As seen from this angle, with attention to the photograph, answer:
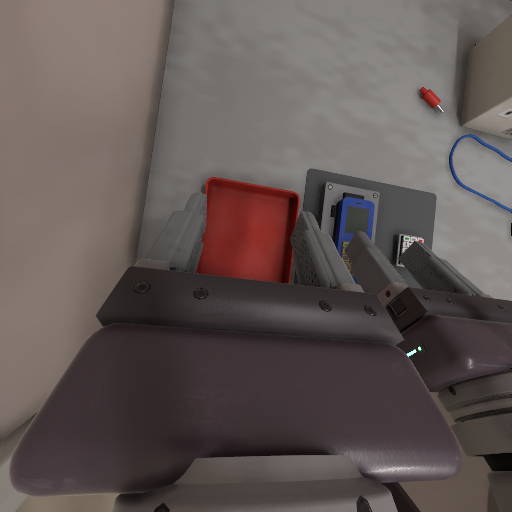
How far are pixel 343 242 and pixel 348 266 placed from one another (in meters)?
0.032

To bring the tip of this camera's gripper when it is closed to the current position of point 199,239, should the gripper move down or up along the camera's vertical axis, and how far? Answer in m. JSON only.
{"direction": "down", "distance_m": 0.019}

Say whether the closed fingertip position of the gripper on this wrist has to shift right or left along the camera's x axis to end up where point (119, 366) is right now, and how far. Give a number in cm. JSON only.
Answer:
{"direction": "left", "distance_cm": 2.7}

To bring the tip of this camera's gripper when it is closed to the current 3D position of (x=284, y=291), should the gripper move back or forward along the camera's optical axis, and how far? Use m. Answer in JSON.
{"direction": "back", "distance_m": 0.082}

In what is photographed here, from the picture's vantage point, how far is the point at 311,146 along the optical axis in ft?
0.903

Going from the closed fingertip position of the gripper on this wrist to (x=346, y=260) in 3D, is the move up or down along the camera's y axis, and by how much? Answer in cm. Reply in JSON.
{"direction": "down", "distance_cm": 3.6}

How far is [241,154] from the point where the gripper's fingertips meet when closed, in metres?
0.156

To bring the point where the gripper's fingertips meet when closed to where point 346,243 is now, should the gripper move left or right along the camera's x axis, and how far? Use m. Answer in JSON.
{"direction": "right", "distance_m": 0.120}

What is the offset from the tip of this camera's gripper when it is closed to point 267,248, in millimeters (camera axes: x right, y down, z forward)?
(19, 20, 109)

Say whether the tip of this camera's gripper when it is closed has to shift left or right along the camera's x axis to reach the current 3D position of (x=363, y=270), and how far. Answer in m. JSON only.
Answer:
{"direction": "right", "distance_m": 0.103}

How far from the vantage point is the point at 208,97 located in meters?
0.255

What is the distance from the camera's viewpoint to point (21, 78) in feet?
0.341

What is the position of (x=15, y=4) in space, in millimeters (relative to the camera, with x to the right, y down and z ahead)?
(-124, -130, 97)

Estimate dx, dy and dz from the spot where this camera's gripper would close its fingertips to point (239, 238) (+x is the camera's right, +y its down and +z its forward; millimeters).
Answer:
(-19, 6, 103)

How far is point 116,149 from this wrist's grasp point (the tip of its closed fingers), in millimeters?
162

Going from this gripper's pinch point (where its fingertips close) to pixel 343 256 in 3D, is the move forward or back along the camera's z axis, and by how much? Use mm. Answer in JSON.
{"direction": "forward", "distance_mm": 94}

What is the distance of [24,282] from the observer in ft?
0.392

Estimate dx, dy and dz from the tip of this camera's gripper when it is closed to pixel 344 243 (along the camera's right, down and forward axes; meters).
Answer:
(0.118, 0.014, 0.094)
